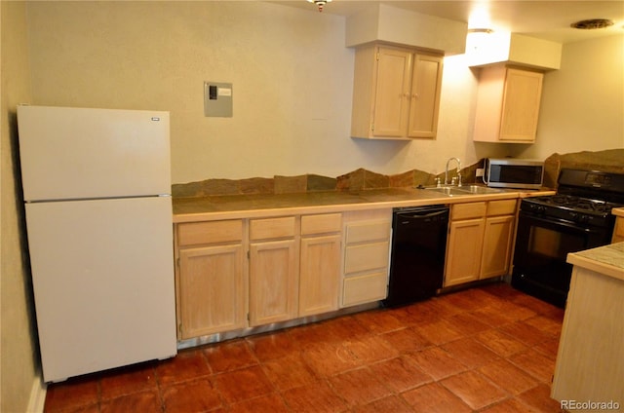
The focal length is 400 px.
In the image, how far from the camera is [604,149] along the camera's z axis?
3785 mm

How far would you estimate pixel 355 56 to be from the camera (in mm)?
3404

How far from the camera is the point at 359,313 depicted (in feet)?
10.6

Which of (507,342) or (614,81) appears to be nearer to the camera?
(507,342)

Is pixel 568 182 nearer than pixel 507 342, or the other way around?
pixel 507 342

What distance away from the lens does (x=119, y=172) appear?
6.94 feet

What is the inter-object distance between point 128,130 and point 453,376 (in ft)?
7.73

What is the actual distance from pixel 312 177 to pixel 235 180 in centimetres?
68

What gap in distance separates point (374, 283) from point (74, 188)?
2.17m

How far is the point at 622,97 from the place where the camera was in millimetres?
3623

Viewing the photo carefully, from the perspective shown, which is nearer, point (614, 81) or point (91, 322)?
point (91, 322)

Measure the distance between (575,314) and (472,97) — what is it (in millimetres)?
2806

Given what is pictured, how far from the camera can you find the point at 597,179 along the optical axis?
3719 mm

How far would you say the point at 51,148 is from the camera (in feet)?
6.43

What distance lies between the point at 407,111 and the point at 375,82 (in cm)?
40

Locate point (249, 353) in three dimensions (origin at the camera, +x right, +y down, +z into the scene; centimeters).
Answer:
(-41, 96, 262)

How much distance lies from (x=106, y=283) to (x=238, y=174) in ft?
4.15

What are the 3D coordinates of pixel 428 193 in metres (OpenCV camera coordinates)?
(1.06, -0.12, 3.64)

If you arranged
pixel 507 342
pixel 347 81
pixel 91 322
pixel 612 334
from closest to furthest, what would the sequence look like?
pixel 612 334 < pixel 91 322 < pixel 507 342 < pixel 347 81

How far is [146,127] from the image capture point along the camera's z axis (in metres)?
2.15

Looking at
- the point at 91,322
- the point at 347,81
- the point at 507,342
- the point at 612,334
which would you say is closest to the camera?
the point at 612,334

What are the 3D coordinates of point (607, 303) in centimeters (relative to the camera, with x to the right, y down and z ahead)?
(133, 44, 180)

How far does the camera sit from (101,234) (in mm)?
2127
